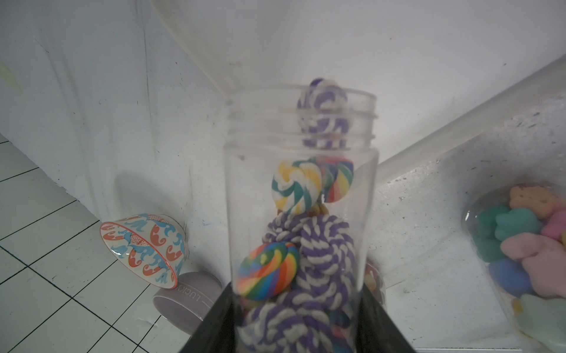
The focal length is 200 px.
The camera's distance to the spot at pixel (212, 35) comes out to 14.5 centimetres.
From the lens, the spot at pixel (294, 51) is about 13.4 centimetres away.
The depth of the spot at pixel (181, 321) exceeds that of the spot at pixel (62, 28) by 15.9 centimetres.
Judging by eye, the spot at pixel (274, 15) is 12.7 centimetres from the camera.
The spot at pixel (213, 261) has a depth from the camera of 32.3 centimetres.
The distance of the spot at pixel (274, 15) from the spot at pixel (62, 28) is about 21.2 centimetres.
